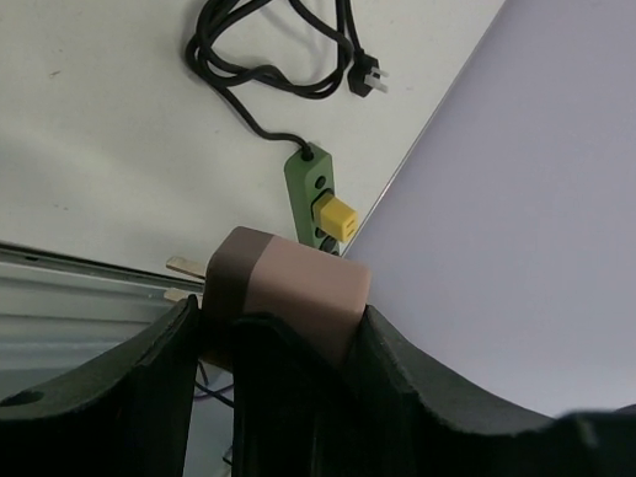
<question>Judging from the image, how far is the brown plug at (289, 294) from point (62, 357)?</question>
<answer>Looks like 0.342 m.</answer>
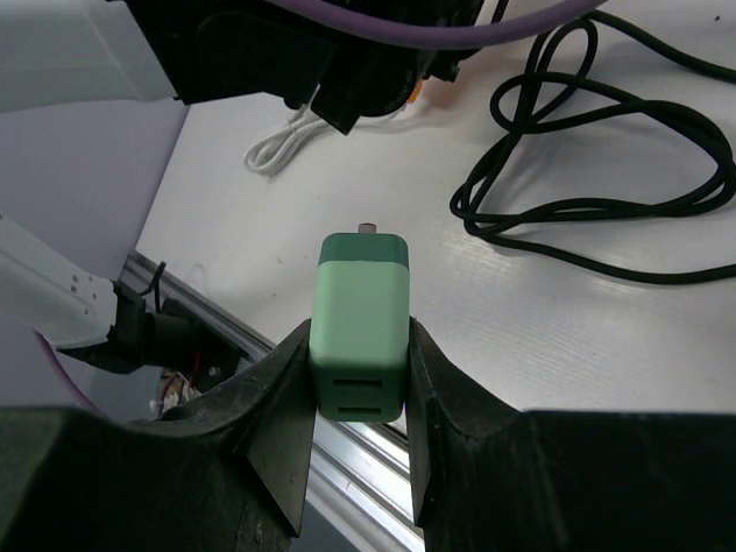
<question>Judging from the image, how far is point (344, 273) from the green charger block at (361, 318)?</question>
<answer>Looks like 0.015 m.</answer>
